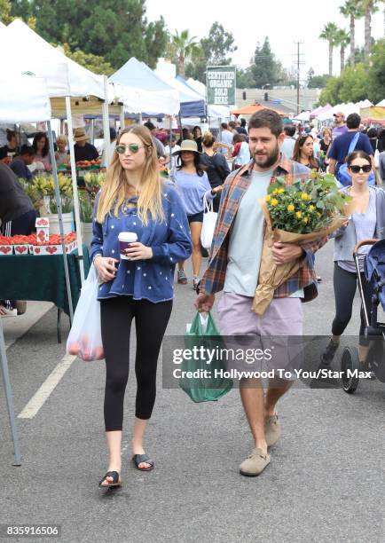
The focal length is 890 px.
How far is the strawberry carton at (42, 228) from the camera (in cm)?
821.1
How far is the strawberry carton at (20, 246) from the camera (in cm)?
822.7
